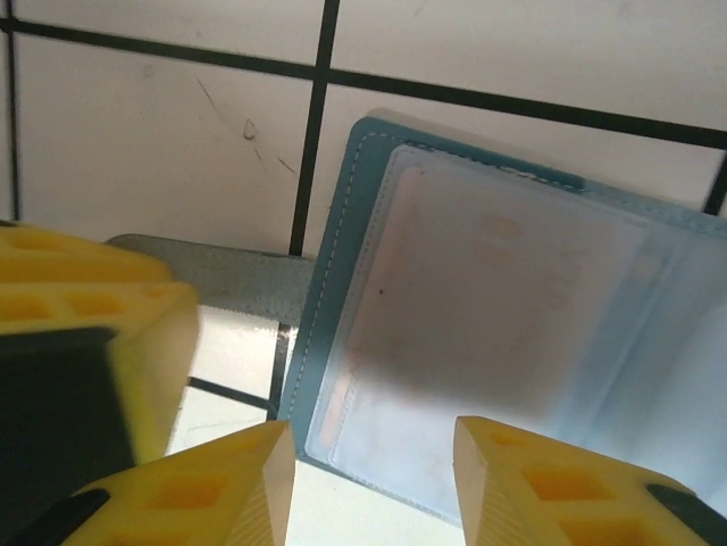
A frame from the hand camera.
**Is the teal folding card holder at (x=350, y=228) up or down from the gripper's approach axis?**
Go up.

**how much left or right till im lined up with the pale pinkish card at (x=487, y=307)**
Roughly 3.0 centimeters to the right.

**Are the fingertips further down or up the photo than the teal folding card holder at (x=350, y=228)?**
In the photo, the fingertips appear further down.

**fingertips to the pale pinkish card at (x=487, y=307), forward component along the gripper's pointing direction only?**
3.2 centimeters or so.

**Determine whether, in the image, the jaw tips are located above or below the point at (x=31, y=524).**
In the image, the jaw tips are above the point at (x=31, y=524).

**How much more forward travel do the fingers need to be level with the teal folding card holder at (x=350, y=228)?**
Still 4.6 centimeters.

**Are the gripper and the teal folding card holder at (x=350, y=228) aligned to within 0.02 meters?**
no

